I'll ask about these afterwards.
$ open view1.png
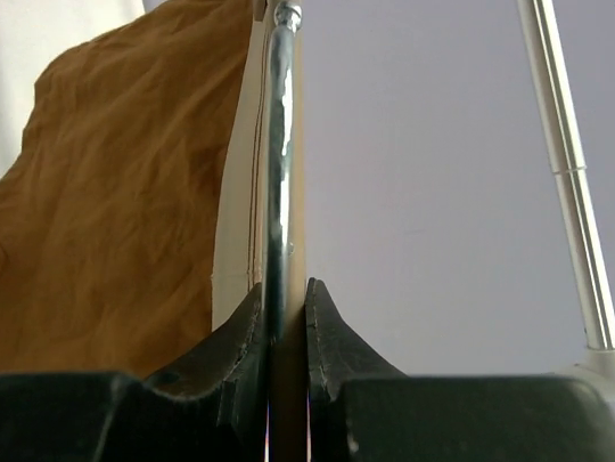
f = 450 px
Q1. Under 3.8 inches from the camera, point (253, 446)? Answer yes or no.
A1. yes

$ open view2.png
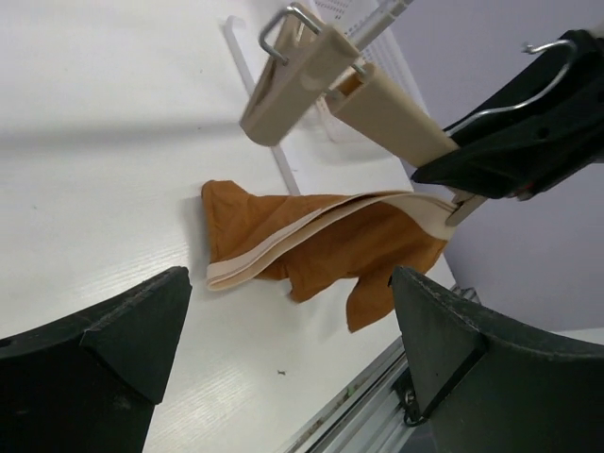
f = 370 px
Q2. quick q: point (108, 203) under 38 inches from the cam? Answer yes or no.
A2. yes

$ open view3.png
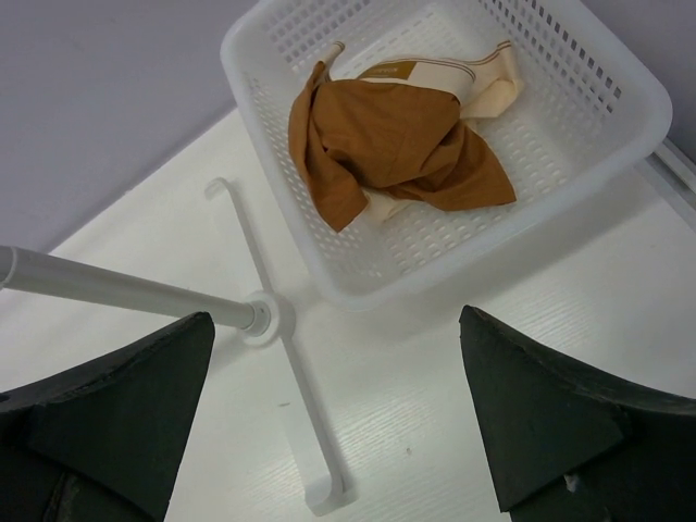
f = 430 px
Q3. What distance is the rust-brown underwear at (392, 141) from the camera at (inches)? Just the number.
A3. 13.9

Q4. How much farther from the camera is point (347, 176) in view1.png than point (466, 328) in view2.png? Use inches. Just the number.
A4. 20.7

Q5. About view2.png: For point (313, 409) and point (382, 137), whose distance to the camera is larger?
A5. point (313, 409)

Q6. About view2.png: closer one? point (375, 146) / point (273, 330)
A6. point (273, 330)

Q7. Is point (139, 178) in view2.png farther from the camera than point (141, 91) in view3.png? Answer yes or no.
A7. no

